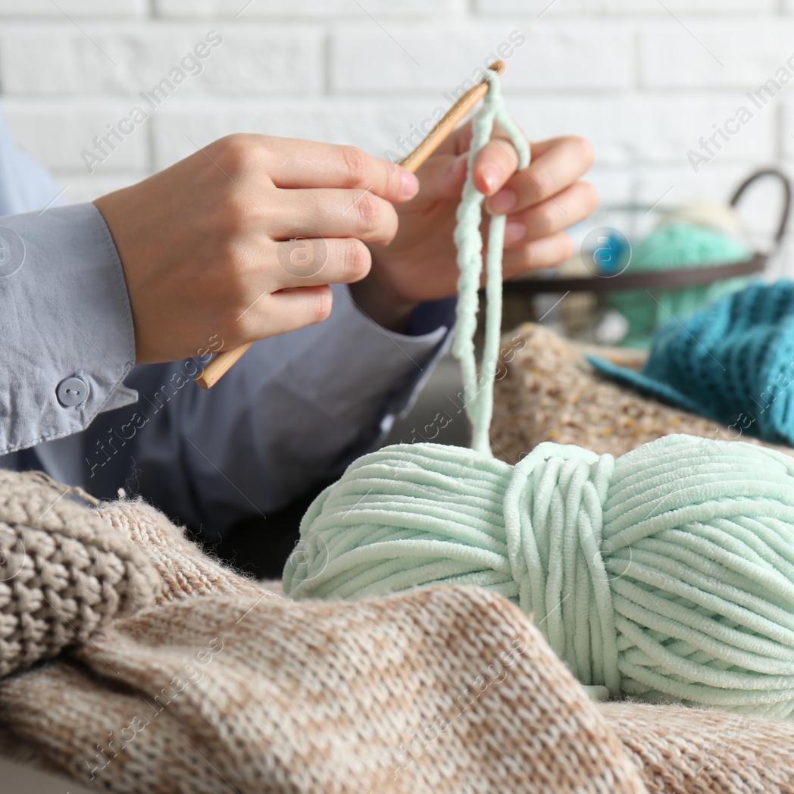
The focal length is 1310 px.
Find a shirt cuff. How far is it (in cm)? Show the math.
Pixel: (26, 325)
Opposite edges: (18, 216), (33, 444)
Size in the image = sqrt((33 - 18)^2 + (444 - 216)^2) = 228 px
Physical size: about 7.7 cm
Distance = focal length * physical size / size in the image = 1310 * 7.7 / 228 = 44.2 cm
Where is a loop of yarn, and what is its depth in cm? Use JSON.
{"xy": [603, 537], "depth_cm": 36.1}
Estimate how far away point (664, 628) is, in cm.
35.1
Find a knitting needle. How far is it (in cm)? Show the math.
Pixel: (409, 164)
Opposite edges: (200, 387), (503, 62)
Size in the image = sqrt((503 - 200)^2 + (387 - 62)^2) = 444 px
Physical size: about 15.8 cm
Distance = focal length * physical size / size in the image = 1310 * 15.8 / 444 = 46.6 cm
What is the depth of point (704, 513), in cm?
35.2
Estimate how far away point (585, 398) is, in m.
0.551
